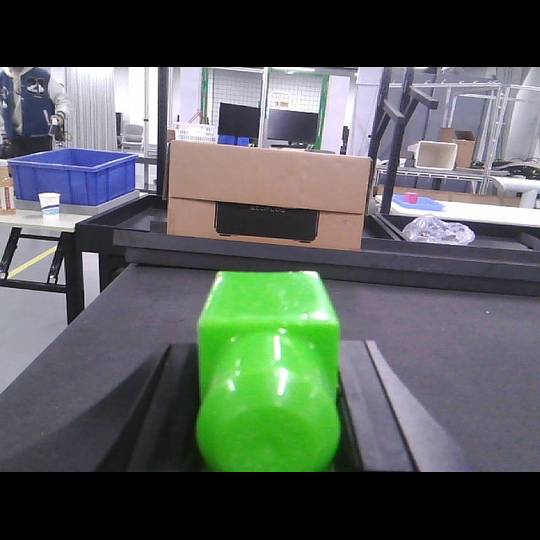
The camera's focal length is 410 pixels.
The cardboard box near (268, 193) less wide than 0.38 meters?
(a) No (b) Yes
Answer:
(b) Yes
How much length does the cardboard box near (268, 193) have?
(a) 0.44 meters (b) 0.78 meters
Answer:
(a) 0.44 meters
